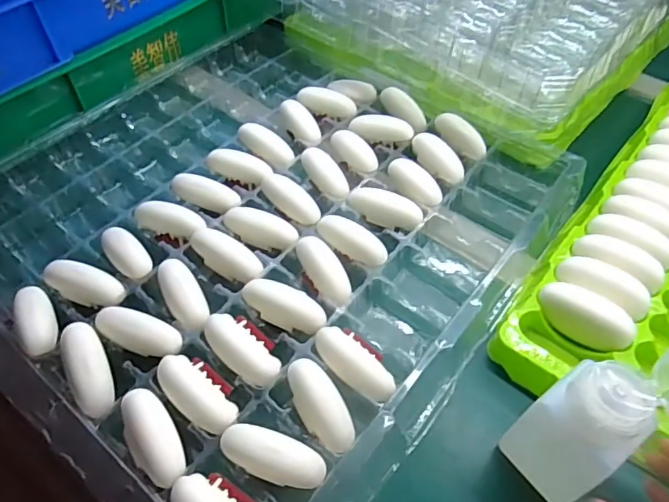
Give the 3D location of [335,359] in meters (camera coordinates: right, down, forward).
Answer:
(0.001, 0.077, 0.355)

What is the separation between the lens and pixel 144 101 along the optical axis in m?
0.568

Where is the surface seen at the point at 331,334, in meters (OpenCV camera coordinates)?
(-0.002, 0.061, 0.364)

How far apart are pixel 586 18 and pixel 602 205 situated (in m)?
0.181

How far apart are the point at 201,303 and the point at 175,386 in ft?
0.229

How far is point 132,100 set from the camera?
55.9 cm

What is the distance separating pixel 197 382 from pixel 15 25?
37.2cm

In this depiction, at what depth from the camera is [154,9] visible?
1.830 feet

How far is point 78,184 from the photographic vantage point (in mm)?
477

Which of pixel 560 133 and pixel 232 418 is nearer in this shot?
pixel 232 418

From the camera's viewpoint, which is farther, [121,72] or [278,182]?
[121,72]

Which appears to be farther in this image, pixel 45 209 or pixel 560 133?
pixel 560 133

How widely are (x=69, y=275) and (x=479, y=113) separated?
0.436 m

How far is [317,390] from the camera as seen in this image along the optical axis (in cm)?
33.8

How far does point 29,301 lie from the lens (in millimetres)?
378

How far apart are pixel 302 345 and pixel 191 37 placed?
0.439 metres

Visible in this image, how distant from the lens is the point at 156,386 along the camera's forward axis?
345 millimetres

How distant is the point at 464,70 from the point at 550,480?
32.4 cm

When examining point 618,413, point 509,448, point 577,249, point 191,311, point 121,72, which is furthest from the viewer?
point 121,72

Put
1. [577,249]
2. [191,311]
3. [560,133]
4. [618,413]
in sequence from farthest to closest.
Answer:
[560,133]
[577,249]
[191,311]
[618,413]

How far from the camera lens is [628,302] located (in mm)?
383

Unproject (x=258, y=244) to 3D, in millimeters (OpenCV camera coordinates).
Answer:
(-66, -6, 437)

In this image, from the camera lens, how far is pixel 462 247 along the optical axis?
437 millimetres
